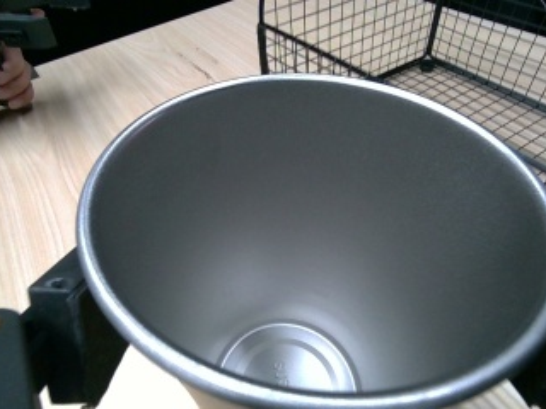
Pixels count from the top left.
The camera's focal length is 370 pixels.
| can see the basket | Yes |
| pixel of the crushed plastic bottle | No crushed plastic bottle visible |
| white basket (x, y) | White basket not found |
